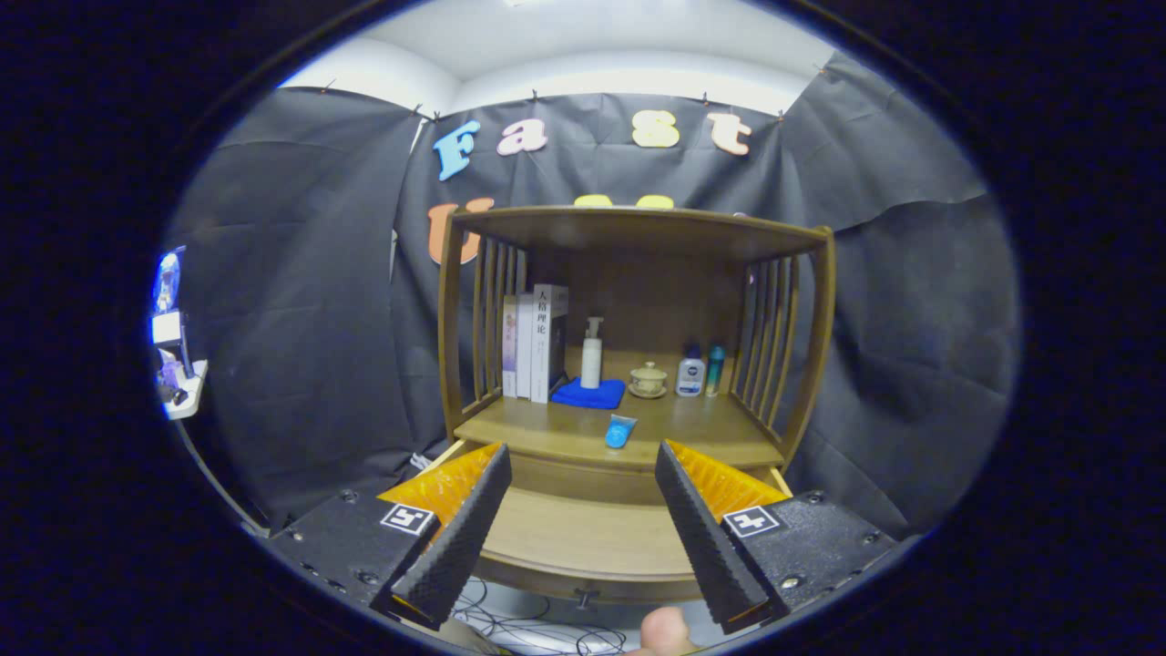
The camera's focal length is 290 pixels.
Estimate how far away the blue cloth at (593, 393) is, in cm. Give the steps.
Physical size ≈ 14.2 cm
Edges: (555, 392), (622, 395)
Apparent size = √((622 − 555)² + (395 − 392)²) = 67 px
Distance from the camera = focal length × physical size / apparent size = 290 × 14.2 / 67 = 61.5 cm
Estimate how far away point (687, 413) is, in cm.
55.4
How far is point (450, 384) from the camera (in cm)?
40.0
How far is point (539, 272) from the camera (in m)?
0.704
